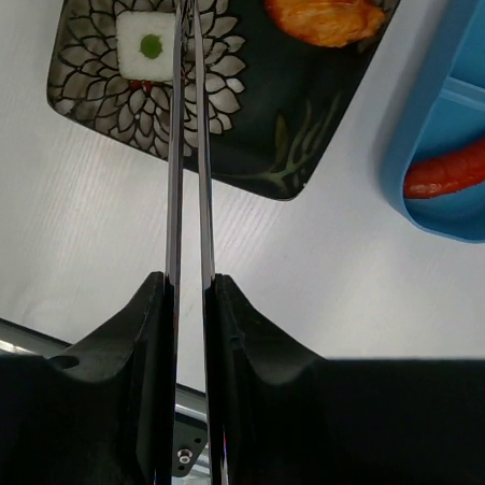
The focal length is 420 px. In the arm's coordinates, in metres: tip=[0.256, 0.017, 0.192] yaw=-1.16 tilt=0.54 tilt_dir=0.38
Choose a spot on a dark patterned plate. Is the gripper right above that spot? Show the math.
Dark patterned plate: pixel (280, 91)
Spot straight below the gripper: (193, 179)
Gap right in the picture ≈ 0.060 m
Gap up in the picture ≈ 0.065 m
Picture right, in the arm's axes = (cos(yaw), sin(yaw)) = (cos(-1.16), sin(-1.16)) = (0.399, -0.917)
Picture up, in the arm's axes = (-sin(yaw), cos(yaw)) = (0.917, 0.399)
Move = gap right · picture right + gap up · picture up = 0.060 · (0.399, -0.917) + 0.065 · (0.917, 0.399) = (0.084, -0.029) m
Goal = tip + move = (0.256, 0.017) + (0.084, -0.029) = (0.340, -0.012) m
Distance to move = √(0.084² + (-0.029)²) = 0.089 m
Lined up (within 0.02 m)? 0.089 ≥ 0.02, so no
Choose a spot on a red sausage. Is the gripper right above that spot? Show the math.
Red sausage: pixel (464, 168)
Spot straight below the gripper: (193, 179)
Gap right in the picture ≈ 0.189 m
Gap up in the picture ≈ 0.017 m
Picture right, in the arm's axes = (cos(yaw), sin(yaw)) = (cos(-1.16), sin(-1.16)) = (0.399, -0.917)
Picture up, in the arm's axes = (-sin(yaw), cos(yaw)) = (0.917, 0.399)
Move = gap right · picture right + gap up · picture up = 0.189 · (0.399, -0.917) + 0.017 · (0.917, 0.399) = (0.091, -0.167) m
Goal = tip + move = (0.256, 0.017) + (0.091, -0.167) = (0.347, -0.150) m
Distance to move = √(0.091² + (-0.167)²) = 0.190 m
Lined up (within 0.02 m)? 0.190 ≥ 0.02, so no
